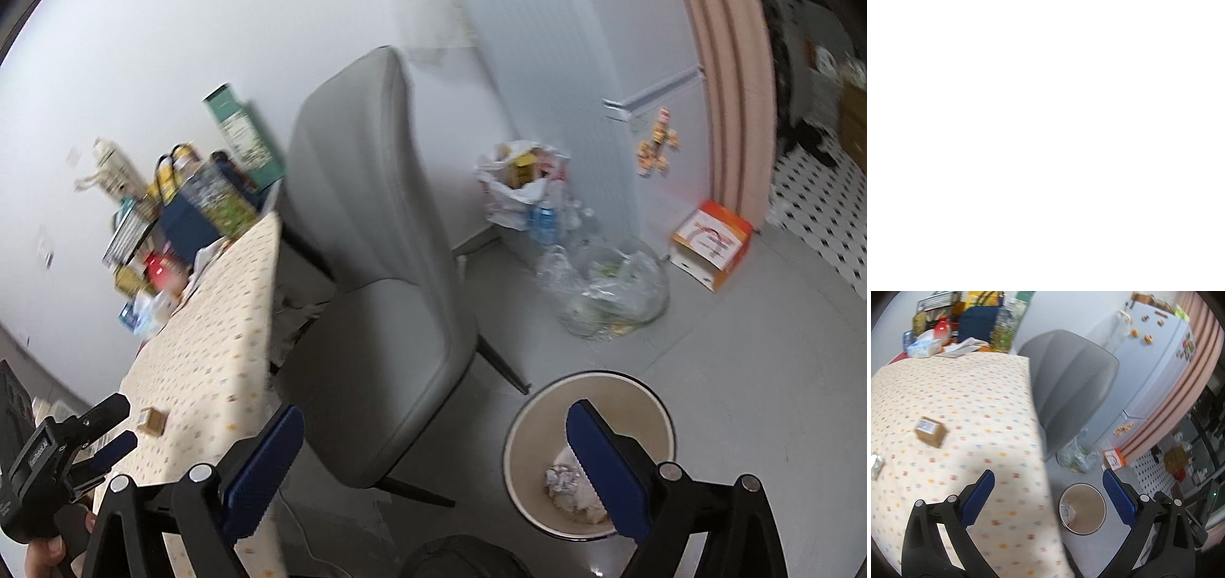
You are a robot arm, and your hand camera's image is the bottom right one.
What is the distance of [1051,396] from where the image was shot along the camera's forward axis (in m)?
0.615

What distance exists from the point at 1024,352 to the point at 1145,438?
123.8 centimetres

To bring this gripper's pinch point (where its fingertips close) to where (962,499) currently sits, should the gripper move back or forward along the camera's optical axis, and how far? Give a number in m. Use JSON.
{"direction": "back", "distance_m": 0.067}

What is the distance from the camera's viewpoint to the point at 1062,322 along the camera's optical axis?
0.703m

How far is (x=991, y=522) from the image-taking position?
0.418 feet

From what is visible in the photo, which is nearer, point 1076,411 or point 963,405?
point 963,405

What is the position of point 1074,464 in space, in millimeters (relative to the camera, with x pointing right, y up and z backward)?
(205, -253, -1029)

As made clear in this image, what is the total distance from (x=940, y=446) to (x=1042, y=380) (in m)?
0.544

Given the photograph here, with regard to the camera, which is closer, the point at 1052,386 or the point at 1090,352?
the point at 1090,352

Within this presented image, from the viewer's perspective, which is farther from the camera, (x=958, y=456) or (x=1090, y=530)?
(x=1090, y=530)

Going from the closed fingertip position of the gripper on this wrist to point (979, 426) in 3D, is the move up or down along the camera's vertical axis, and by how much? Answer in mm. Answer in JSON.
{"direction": "up", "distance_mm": 45}

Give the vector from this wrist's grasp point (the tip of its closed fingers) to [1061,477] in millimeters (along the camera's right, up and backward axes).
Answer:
(107, -320, -890)

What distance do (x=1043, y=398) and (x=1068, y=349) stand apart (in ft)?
0.873

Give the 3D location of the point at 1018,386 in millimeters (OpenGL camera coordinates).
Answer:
(-73, 113, -318)

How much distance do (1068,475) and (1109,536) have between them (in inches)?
26.06

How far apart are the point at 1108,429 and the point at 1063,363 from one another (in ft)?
2.140

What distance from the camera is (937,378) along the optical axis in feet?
0.789

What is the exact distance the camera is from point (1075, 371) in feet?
1.701

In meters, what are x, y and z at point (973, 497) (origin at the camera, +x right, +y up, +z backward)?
(-0.047, -0.041, -0.069)

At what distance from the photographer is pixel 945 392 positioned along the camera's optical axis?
0.224m

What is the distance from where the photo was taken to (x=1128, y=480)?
4.039 feet

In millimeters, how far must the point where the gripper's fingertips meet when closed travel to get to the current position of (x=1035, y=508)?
73

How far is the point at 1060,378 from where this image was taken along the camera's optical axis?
0.574 meters

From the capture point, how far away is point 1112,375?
0.409 meters

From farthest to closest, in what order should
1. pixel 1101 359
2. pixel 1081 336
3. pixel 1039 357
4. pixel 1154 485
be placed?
1. pixel 1154 485
2. pixel 1081 336
3. pixel 1039 357
4. pixel 1101 359

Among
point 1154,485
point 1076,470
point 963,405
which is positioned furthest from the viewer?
point 1154,485

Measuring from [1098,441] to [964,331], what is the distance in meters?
1.155
